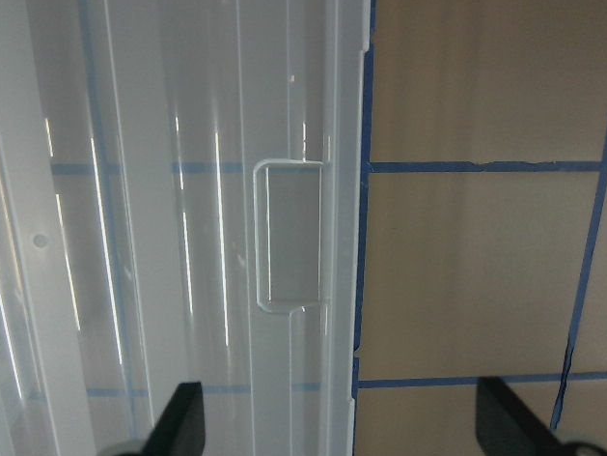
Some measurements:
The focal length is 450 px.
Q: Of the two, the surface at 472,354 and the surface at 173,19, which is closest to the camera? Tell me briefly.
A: The surface at 173,19, it seems.
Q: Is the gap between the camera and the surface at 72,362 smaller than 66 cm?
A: yes
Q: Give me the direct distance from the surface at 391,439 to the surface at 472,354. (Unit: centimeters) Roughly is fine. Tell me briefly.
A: Around 14 cm.
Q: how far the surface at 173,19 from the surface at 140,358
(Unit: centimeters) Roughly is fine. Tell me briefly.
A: Close to 33 cm.
